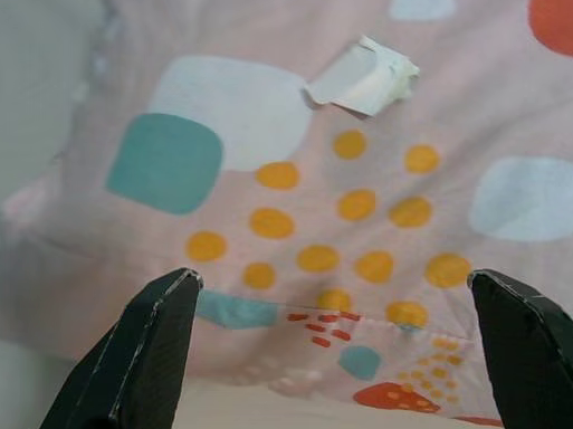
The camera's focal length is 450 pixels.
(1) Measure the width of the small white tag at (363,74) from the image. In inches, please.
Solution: Close to 1.4 in.
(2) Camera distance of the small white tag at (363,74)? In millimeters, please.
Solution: The small white tag at (363,74) sits about 196 mm away.
